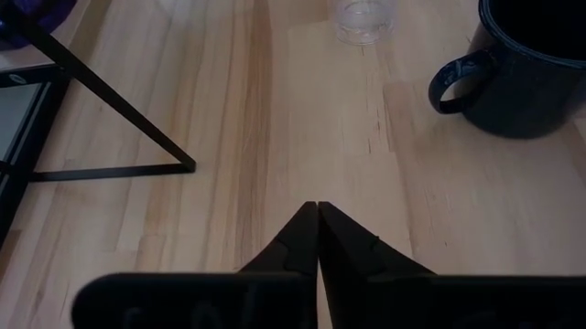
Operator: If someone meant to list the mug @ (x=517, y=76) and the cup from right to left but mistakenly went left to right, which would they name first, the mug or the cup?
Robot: The cup.
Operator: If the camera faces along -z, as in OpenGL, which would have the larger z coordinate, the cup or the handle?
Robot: The handle.
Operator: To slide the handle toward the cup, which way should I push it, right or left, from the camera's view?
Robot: Left.
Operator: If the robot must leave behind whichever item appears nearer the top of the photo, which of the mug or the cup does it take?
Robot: The mug.
